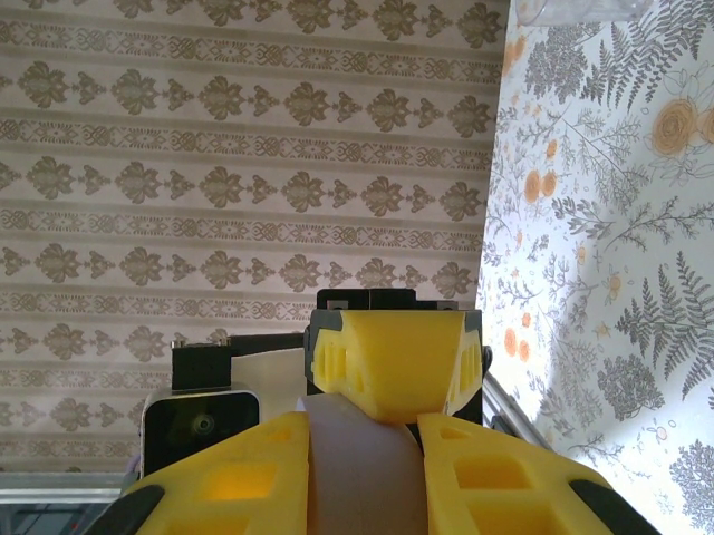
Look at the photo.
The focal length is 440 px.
Checking: how far is the spot at (433, 419) from my camera right now, in cm? Answer in JSON.
=> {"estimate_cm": 8.5}
Checking: how far is the case near (363, 469) from my camera right now, in cm? Answer in JSON.
=> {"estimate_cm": 8.0}
Checking: how far is the spot at (499, 222) from my camera right now, in cm? Answer in JSON.
=> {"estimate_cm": 63.2}
Checking: how far is the spot at (227, 314) from my camera right now, in cm? Answer in JSON.
=> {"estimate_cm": 77.1}
Checking: how far is the spot at (379, 339) from my camera right now, in cm? Answer in JSON.
=> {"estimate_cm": 9.9}
